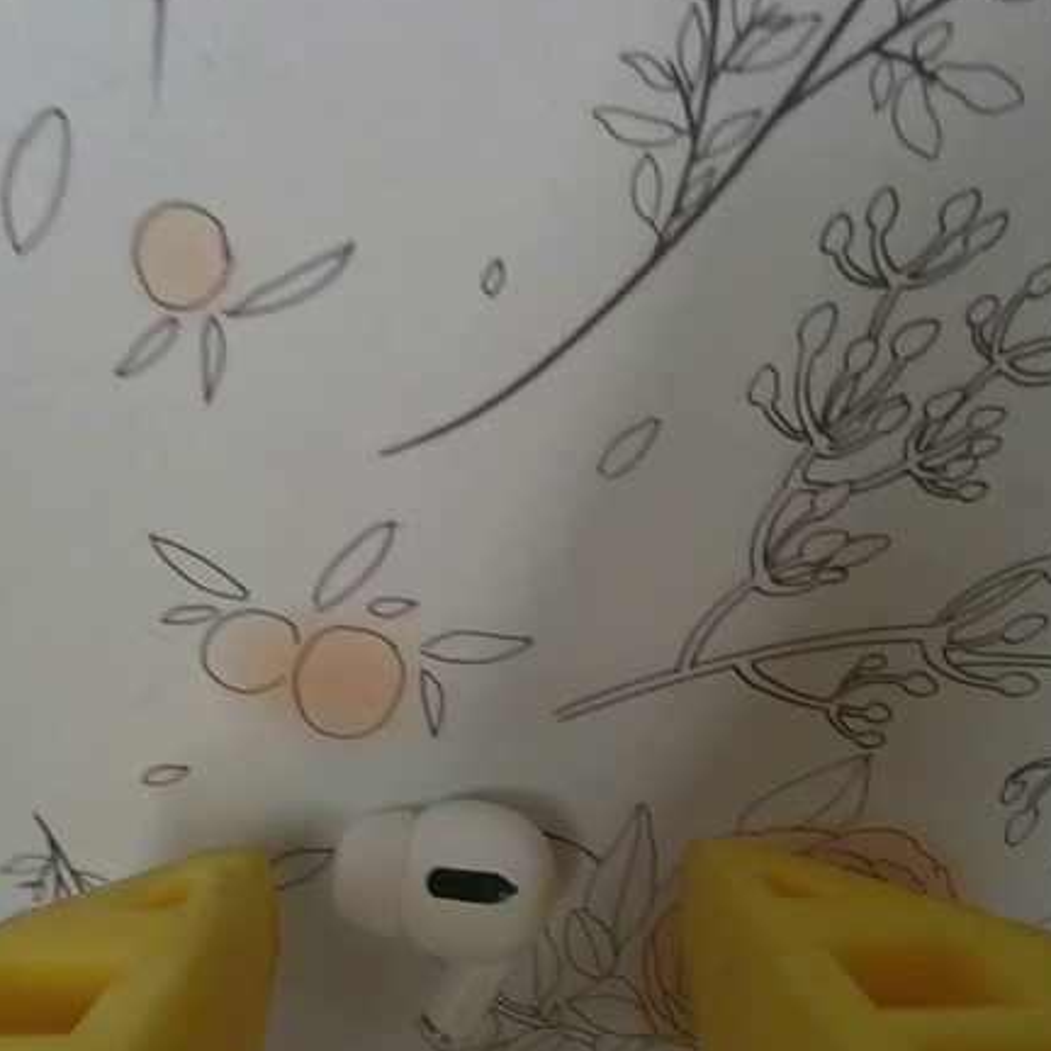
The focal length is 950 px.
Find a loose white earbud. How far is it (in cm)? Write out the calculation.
Pixel: (434, 879)
Edge pixels: (396, 810), (510, 968)
Size in the image = √((510 - 396)² + (968 - 810)²) = 195 px
Physical size ≈ 1.9 cm
Distance from the camera = focal length × physical size / size in the image = 950 × 1.9 / 195 = 9.3 cm
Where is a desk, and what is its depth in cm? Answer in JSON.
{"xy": [485, 237], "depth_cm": 7.8}
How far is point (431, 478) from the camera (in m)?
0.086
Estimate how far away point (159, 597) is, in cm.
8.9
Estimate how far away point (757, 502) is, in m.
0.089
